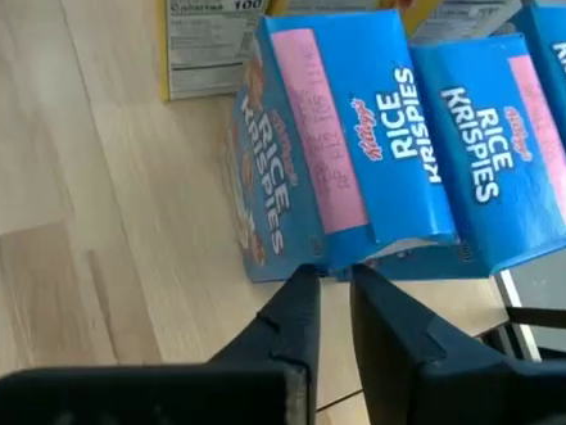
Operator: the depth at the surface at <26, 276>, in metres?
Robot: Depth: 0.236 m.
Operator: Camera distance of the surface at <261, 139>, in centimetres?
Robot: 13.7 cm from the camera.
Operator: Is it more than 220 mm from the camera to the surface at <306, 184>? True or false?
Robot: False.
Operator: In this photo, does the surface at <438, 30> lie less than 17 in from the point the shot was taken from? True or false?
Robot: True.
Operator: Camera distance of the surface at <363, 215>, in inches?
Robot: Around 4.1 in.
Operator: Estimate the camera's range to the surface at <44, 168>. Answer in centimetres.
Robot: Estimated at 24.7 cm.
